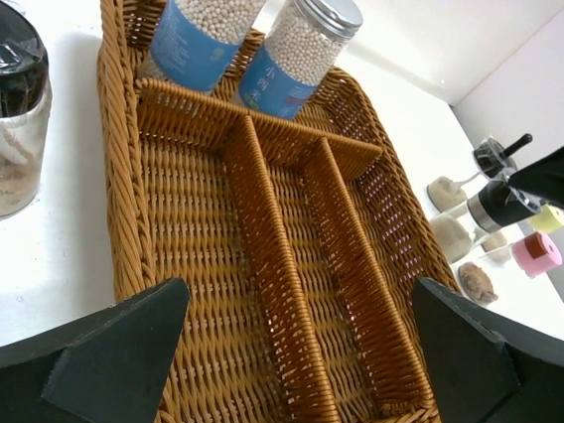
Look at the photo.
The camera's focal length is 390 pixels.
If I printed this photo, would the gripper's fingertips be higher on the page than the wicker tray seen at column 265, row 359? yes
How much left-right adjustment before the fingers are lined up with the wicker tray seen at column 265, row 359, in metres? 0.027 to the left
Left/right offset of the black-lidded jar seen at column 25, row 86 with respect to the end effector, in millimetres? 123 to the left
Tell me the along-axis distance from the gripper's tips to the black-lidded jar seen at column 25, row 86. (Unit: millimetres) 80
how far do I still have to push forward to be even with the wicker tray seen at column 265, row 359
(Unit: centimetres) 2.9
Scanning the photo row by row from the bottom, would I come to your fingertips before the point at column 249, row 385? no
